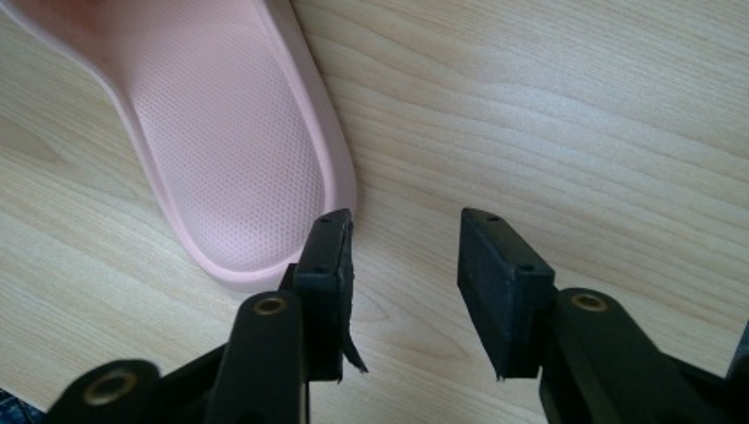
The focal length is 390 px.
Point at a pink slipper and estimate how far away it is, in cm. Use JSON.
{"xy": [202, 66], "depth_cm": 17.1}
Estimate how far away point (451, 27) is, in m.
0.19
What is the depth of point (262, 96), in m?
0.17
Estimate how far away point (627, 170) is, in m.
0.17
